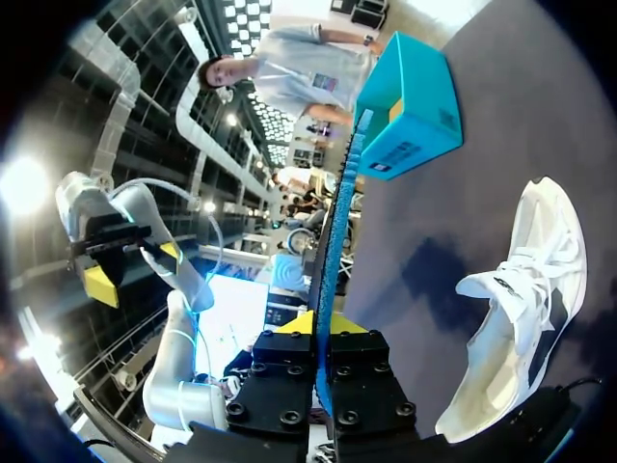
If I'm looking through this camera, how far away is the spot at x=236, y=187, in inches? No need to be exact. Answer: ~298 inches
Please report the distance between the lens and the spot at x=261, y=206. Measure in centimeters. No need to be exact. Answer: ~780 centimeters
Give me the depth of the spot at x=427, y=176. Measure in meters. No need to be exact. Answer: ~0.41 meters
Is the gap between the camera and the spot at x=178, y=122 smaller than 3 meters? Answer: no
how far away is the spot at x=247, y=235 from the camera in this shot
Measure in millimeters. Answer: ~7283 millimeters
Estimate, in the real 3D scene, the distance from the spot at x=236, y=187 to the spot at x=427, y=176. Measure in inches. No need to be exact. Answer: ~326 inches
